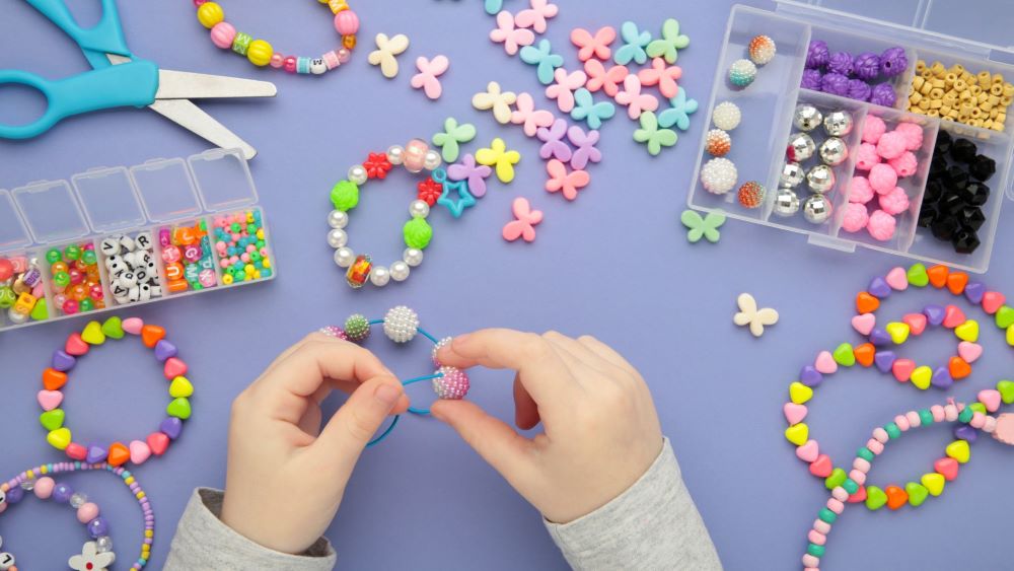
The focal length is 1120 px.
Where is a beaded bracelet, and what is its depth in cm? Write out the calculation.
Pixel: (81, 349)
Edges: (41, 422), (185, 365)
Size in pixels = √((185 − 41)² + (422 − 365)²) = 155 px
True size ≈ 6.2 cm
Depth = focal length × true size ÷ size in pixels = 1120 × 6.2 ÷ 155 = 44.8 cm
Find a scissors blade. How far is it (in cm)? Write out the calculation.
Pixel: (209, 86)
Edges: (158, 83), (277, 89)
Size in pixels = √((277 − 158)² + (89 − 83)²) = 119 px
True size ≈ 4.7 cm
Depth = focal length × true size ÷ size in pixels = 1120 × 4.7 ÷ 119 = 44.2 cm
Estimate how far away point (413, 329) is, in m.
0.442
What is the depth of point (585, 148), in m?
0.459
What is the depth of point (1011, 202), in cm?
47.3
